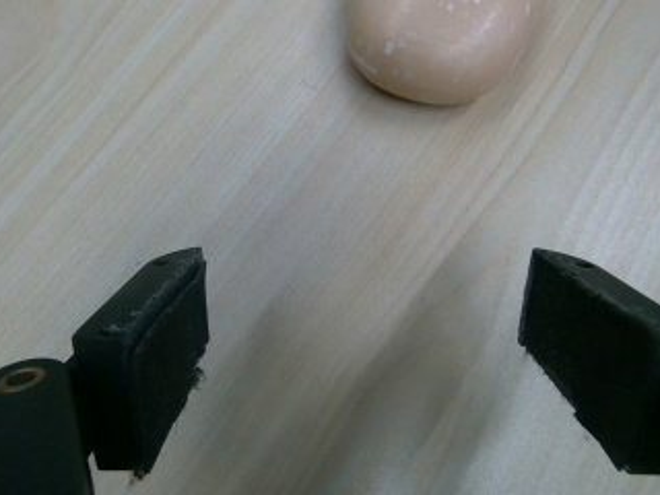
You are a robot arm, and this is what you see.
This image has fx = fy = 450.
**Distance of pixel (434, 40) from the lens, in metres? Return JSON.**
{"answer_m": 0.122}

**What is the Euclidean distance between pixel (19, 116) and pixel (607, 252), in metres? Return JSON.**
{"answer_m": 0.190}

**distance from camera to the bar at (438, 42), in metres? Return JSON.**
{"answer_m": 0.122}

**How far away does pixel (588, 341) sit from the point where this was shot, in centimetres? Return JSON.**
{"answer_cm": 7.7}

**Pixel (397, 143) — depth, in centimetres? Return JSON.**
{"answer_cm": 14.1}

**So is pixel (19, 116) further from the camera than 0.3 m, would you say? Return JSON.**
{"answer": false}

